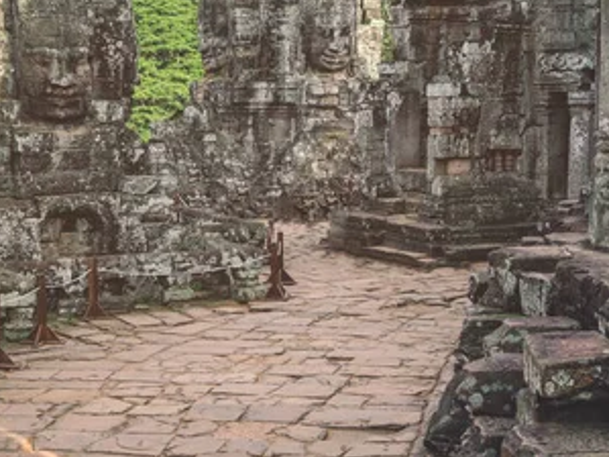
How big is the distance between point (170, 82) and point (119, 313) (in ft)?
66.8

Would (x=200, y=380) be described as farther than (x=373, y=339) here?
No

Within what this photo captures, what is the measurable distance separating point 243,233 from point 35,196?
3.05 metres

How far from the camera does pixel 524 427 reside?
13.7 ft

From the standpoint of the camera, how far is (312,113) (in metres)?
21.0

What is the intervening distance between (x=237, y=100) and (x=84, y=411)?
47.4 ft

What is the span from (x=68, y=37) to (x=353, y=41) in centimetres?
1106

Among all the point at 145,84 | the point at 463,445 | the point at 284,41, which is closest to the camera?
the point at 463,445

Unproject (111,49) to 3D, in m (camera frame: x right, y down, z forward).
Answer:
(-2.16, -1.99, 11.32)

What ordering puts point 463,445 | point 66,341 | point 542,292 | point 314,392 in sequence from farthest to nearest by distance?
point 66,341 → point 314,392 → point 542,292 → point 463,445

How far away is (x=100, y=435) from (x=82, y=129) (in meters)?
5.33

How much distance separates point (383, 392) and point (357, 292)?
15.7ft

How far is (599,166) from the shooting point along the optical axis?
688 centimetres

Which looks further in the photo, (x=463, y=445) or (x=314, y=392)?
(x=314, y=392)

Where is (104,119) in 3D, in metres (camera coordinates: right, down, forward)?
(-2.23, -1.22, 11.37)

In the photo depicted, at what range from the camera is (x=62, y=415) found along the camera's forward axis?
7.04m

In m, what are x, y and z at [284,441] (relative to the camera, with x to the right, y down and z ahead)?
(-0.13, 1.31, 6.44)

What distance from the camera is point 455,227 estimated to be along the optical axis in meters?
14.4

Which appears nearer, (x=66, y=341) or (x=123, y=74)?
(x=66, y=341)

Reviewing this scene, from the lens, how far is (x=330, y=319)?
34.7 feet

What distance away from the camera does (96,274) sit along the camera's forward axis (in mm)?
10217

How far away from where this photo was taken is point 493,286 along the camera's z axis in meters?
7.21

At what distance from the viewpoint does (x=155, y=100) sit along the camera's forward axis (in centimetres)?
2936
